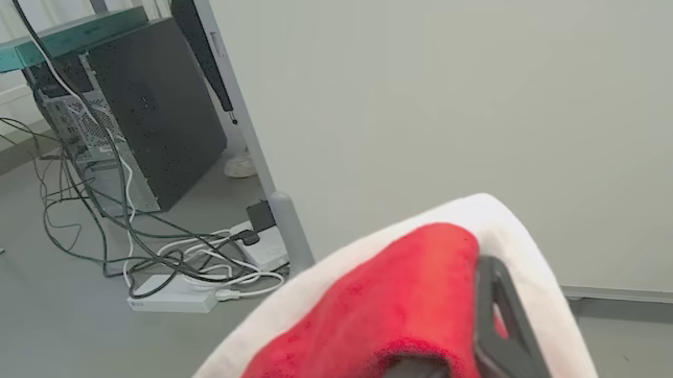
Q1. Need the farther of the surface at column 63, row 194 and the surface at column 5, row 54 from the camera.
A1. the surface at column 63, row 194

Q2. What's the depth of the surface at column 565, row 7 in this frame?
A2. approximately 1.8 ft

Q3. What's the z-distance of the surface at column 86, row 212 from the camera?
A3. approximately 5.4 ft

